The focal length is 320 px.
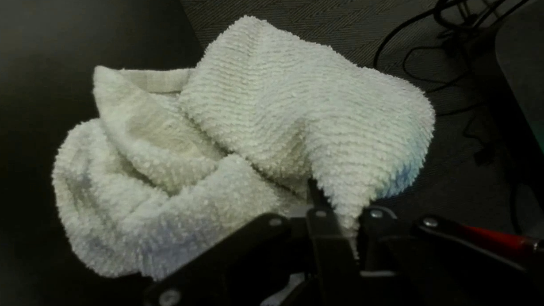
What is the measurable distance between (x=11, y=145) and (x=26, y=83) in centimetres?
3.7

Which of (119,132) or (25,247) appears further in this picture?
(25,247)

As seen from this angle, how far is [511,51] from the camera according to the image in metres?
0.162

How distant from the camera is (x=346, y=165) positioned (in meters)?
0.136

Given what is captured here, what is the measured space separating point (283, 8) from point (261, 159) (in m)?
0.966

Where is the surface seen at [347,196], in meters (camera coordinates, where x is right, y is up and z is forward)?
(0.031, -0.018, 0.132)

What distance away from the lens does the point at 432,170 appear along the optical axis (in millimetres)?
1144

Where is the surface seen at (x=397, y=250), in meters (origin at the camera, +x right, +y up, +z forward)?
(0.038, -0.030, 0.099)

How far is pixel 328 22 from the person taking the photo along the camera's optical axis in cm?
104.7

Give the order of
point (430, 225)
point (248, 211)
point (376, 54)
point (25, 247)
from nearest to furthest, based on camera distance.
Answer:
point (430, 225) < point (248, 211) < point (25, 247) < point (376, 54)

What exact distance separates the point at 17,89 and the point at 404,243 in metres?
0.216

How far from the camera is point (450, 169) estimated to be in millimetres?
1163

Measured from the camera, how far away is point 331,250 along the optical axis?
9.6cm

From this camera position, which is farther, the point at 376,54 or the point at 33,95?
the point at 376,54

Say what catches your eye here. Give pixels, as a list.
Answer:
- towel [261,91]

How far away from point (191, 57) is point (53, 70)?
0.080m

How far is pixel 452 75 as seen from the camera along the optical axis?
1.193 metres

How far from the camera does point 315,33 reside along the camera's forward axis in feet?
3.380
